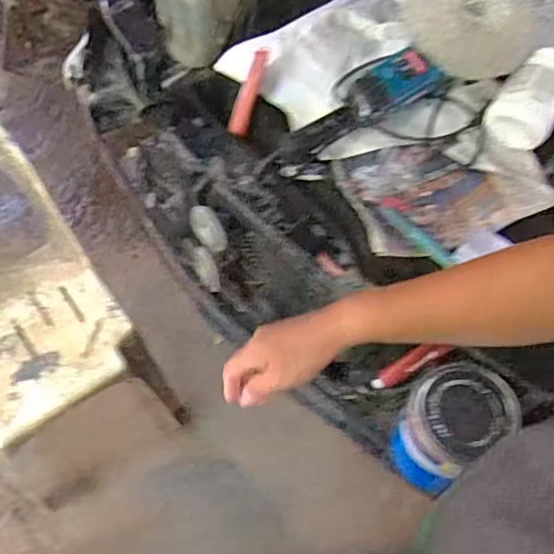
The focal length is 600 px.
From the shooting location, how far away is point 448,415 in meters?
0.941

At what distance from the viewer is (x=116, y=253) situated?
1.872m

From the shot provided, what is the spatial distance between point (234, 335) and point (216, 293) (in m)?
0.097

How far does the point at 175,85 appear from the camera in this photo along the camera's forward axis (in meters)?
1.200

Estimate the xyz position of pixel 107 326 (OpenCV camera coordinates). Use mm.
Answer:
(-355, 103, 1264)

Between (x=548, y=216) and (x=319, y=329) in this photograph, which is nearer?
(x=319, y=329)

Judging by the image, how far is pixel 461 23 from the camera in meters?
0.998

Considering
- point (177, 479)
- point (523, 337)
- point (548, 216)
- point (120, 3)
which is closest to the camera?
point (523, 337)

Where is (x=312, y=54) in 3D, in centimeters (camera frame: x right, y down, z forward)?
(6.7, -42.0, 115.2)

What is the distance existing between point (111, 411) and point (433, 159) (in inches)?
41.00

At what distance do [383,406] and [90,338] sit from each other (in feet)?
2.014

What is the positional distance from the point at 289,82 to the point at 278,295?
1.313 feet

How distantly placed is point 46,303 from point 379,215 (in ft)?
2.492

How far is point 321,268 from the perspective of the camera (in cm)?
101.2

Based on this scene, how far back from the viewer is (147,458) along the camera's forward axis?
1.563 m

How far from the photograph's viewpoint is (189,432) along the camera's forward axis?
1.611 meters

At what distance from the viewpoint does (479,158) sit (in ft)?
3.428

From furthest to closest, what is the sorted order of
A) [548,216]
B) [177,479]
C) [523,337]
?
[177,479], [548,216], [523,337]

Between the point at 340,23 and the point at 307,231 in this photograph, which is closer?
the point at 307,231

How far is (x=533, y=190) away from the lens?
3.276ft

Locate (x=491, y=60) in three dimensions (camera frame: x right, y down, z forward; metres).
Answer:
(0.365, -0.367, 1.040)

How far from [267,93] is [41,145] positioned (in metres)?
1.345

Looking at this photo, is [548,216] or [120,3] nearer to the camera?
[548,216]
